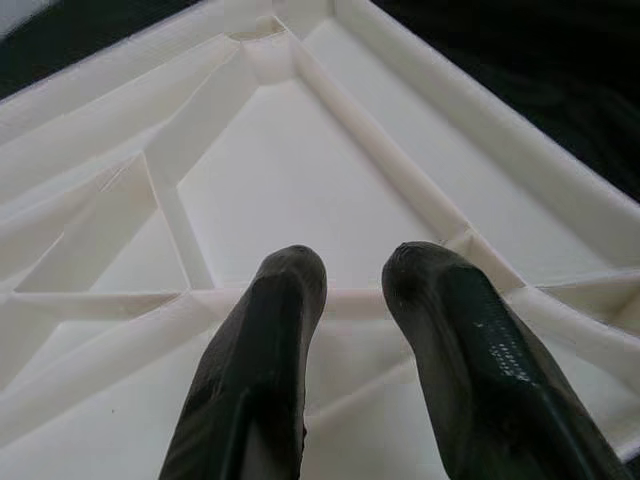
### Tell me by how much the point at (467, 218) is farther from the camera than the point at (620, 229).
0.021 m

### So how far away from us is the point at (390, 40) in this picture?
0.198 m

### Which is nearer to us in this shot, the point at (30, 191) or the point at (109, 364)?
The point at (109, 364)

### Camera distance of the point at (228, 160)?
0.196 m

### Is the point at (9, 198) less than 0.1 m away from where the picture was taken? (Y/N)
N

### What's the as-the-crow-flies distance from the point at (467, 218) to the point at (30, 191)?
0.212 m

